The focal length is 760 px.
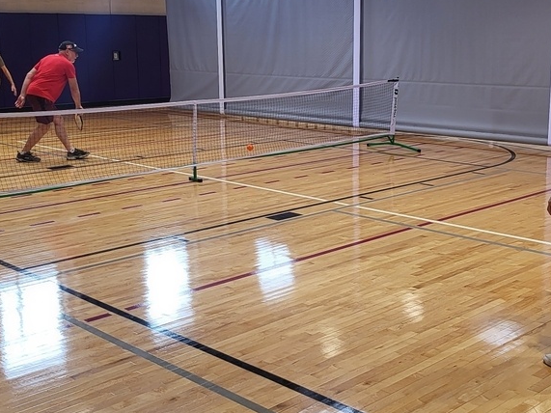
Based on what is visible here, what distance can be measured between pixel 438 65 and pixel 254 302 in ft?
29.1

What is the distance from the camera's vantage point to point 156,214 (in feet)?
25.4

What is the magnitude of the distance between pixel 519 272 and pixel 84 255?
346cm

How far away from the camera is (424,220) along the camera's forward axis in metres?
7.19

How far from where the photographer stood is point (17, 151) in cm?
1217

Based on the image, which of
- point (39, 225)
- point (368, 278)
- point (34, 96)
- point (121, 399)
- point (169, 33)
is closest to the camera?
point (121, 399)

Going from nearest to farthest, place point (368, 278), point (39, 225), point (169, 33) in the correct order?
1. point (368, 278)
2. point (39, 225)
3. point (169, 33)

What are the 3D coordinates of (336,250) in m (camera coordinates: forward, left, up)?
(6.27, -0.51, -0.36)

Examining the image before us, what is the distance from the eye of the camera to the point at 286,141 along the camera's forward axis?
12878 mm

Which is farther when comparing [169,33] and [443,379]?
[169,33]

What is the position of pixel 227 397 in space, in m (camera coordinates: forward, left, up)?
(3.77, 0.23, -0.93)

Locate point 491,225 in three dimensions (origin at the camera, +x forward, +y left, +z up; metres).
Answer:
(6.94, -2.01, -0.17)

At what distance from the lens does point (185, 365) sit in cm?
416

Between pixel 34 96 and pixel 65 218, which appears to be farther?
pixel 34 96

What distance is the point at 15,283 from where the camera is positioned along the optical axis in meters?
5.66

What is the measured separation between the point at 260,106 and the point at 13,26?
18.7 ft

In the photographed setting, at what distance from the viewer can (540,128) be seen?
38.0ft

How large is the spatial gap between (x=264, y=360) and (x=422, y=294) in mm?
1437

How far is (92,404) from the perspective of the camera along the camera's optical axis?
12.3 feet

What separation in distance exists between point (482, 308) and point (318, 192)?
13.1ft

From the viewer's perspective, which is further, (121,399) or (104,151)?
(104,151)

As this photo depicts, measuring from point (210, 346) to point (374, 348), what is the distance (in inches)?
36.7

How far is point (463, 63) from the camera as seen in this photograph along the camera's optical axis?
1249cm
